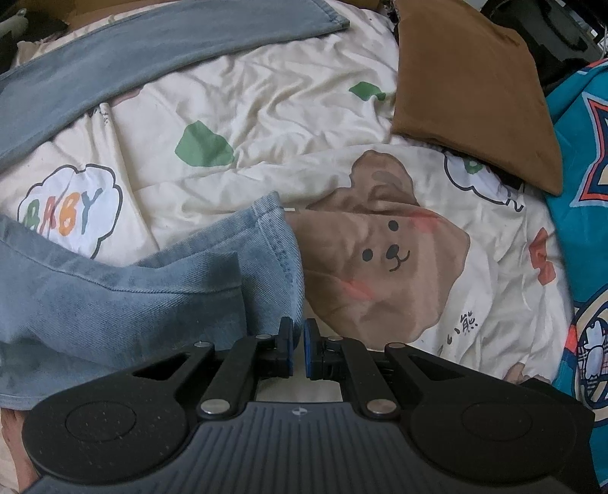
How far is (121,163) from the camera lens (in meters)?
0.225

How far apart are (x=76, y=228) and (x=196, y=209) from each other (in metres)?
0.131

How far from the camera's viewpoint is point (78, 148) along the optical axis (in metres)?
0.225

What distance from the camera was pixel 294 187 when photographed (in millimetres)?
238

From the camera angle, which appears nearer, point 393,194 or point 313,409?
point 313,409

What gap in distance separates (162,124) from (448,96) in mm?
310

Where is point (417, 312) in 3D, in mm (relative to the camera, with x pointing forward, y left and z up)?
(243, -102, -49)

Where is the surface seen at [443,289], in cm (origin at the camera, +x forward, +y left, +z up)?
(24.9, -13.3, -2.9)

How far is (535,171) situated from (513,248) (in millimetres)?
104

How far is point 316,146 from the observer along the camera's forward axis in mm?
259

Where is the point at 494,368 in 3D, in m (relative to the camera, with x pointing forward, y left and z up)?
(0.245, -0.210, -0.122)

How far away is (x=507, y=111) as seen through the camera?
0.241 metres

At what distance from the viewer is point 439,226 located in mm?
259

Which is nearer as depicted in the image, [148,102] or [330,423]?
[330,423]

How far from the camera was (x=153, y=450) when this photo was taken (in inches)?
1.51

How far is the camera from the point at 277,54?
296 mm

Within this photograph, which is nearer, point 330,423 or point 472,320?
point 330,423

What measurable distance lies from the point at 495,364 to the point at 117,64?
1.990ft

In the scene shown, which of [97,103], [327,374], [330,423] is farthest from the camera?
[97,103]

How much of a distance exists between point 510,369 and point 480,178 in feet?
0.751

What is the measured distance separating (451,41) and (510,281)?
0.300 metres

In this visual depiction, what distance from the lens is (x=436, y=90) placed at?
0.788 ft

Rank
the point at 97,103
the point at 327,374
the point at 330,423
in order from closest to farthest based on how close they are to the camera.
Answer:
the point at 330,423 → the point at 327,374 → the point at 97,103
